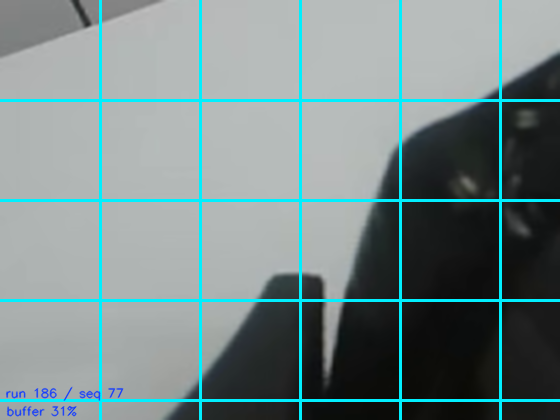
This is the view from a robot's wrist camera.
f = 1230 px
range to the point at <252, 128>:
39.3 cm
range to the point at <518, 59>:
38.3 cm
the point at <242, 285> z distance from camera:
34.8 cm
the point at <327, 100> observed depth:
39.3 cm
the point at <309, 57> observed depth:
41.1 cm
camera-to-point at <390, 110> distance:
38.2 cm
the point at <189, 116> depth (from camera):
40.5 cm
